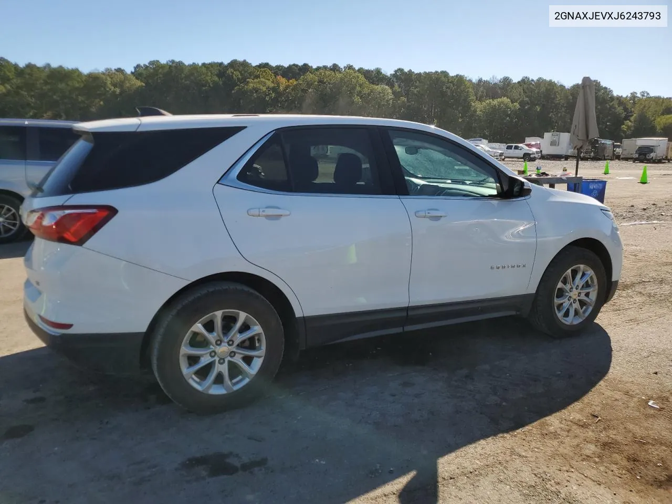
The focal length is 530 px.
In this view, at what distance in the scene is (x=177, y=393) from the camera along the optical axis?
3.15 meters

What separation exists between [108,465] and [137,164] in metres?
1.66

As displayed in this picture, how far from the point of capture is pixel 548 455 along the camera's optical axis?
9.61 ft

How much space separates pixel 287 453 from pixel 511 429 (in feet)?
4.40

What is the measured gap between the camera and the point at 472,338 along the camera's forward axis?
4680 millimetres

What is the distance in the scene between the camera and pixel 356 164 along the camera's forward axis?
3730 mm

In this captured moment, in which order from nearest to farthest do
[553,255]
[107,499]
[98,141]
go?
[107,499] → [98,141] → [553,255]

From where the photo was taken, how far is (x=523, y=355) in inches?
170

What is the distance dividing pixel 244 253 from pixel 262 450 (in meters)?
1.12

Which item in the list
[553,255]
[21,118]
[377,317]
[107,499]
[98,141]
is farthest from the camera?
[21,118]

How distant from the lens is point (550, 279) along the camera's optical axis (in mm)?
4414

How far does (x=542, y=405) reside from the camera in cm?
349

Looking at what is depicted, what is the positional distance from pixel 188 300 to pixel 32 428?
120 centimetres

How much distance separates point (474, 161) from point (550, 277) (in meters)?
1.18

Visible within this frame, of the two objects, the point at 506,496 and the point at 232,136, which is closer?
the point at 506,496

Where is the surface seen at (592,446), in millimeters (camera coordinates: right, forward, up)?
(1459, 3027, -1106)

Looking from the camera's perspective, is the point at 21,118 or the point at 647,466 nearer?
the point at 647,466

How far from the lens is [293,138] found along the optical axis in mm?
3549

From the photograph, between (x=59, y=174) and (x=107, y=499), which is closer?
(x=107, y=499)

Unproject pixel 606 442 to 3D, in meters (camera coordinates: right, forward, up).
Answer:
(1.56, 3.07, -1.10)

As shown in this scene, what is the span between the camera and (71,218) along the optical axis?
2.89 metres

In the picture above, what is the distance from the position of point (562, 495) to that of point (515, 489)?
22 cm

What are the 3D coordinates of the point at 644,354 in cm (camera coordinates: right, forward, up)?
(249, 430, -83)
